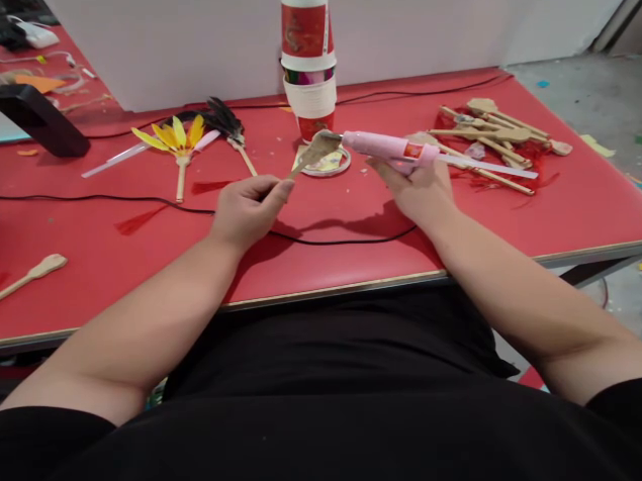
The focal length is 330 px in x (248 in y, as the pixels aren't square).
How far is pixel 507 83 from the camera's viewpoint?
693 mm

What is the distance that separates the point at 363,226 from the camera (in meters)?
0.475

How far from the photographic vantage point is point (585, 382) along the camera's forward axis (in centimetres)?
26.0

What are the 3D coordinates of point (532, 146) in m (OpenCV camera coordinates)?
(0.341, -0.198, 0.558)

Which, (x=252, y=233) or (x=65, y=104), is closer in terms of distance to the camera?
(x=252, y=233)

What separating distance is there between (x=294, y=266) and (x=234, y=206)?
0.796 feet

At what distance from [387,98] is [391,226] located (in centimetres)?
40.7

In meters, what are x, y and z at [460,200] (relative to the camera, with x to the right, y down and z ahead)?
(0.209, -0.077, 0.503)

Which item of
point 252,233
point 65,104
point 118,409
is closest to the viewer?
point 118,409

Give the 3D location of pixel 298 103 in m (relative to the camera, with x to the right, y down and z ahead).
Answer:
(-0.033, -0.260, 0.532)

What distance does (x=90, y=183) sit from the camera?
58.3cm

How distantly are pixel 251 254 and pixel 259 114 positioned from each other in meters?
0.416

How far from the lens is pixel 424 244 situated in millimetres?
449

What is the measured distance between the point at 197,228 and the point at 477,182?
43.3 centimetres

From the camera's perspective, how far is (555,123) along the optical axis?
0.602 m

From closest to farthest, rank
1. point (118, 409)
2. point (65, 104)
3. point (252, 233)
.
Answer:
point (118, 409) < point (252, 233) < point (65, 104)

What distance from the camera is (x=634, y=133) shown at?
1.690 metres

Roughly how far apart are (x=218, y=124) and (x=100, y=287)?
428 millimetres

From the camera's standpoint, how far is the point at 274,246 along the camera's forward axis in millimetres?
459

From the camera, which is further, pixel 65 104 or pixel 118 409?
pixel 65 104

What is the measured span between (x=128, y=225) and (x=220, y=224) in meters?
0.204

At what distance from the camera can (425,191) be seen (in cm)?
38.7
